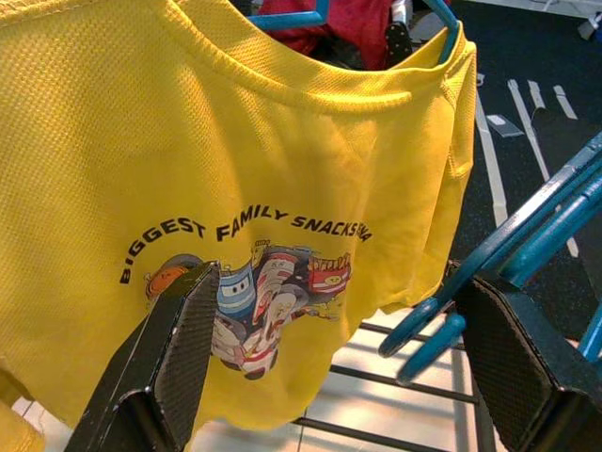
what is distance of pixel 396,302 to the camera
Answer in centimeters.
45 centimeters
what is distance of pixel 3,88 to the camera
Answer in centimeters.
14 centimeters
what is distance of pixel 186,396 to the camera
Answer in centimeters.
8 centimeters
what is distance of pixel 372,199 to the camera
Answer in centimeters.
34 centimeters
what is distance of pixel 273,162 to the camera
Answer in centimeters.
24 centimeters
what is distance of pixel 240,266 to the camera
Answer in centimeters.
29 centimeters
